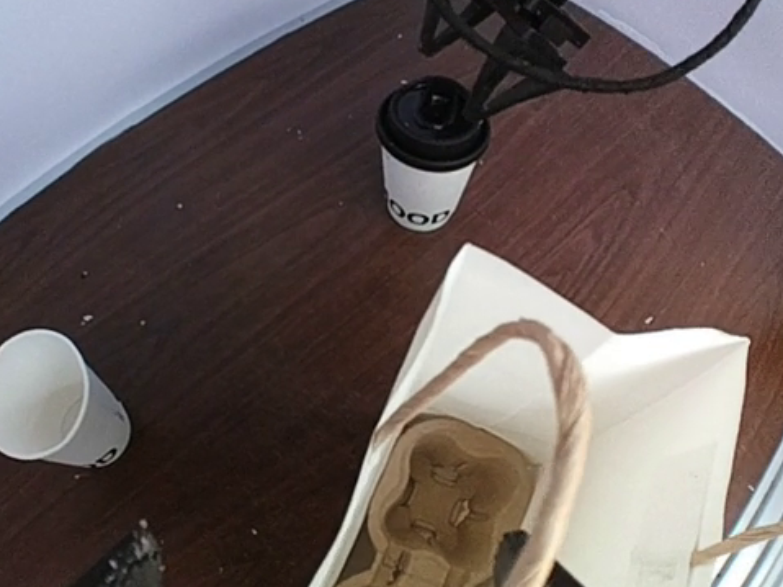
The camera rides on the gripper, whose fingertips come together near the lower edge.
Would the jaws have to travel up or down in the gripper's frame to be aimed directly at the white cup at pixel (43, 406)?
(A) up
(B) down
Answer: B
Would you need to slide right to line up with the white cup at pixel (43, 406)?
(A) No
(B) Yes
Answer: A
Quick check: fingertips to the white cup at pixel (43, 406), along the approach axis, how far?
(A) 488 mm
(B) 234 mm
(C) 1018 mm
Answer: B
